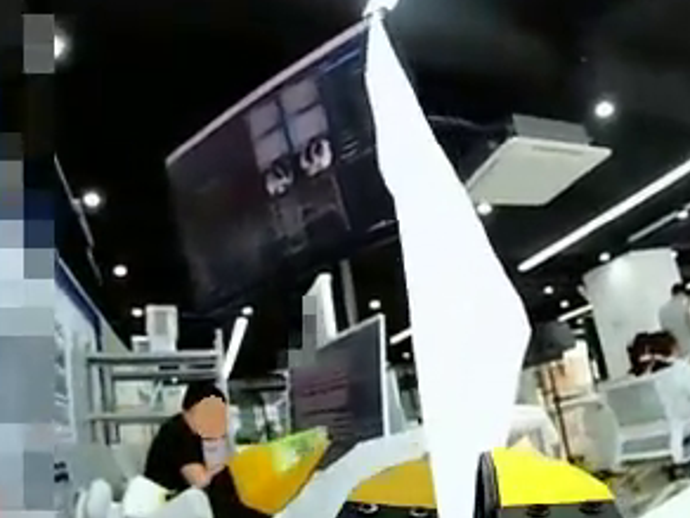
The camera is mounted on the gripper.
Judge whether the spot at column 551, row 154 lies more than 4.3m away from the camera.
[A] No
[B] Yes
A
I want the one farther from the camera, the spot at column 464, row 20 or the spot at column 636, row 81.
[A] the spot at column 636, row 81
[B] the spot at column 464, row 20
A
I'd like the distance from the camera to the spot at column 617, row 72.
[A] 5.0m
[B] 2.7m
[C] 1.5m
B
